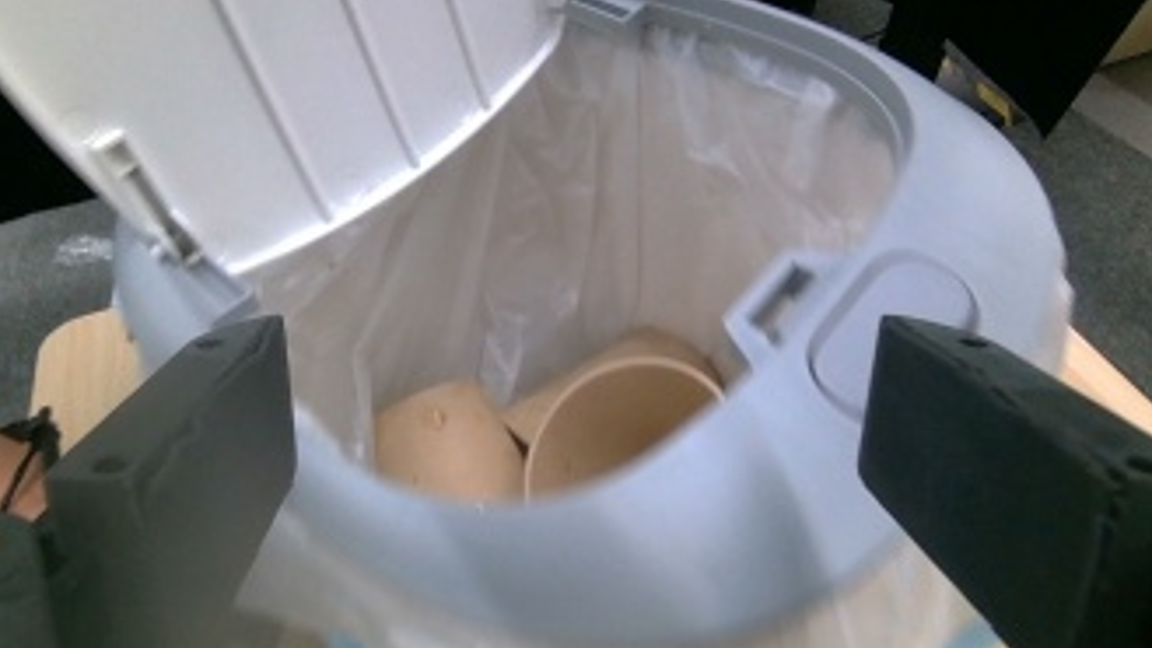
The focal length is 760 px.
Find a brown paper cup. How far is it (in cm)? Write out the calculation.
Position in the image: (446, 446)
Edges: (376, 441), (509, 441)
Apparent size = 509 - 376 = 133 px
True size ≈ 5.3 cm
Depth = focal length * true size / apparent size = 760 * 5.3 / 133 = 30.3 cm
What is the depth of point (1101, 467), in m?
0.061
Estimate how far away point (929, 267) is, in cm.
15.0
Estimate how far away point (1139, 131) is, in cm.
146.5
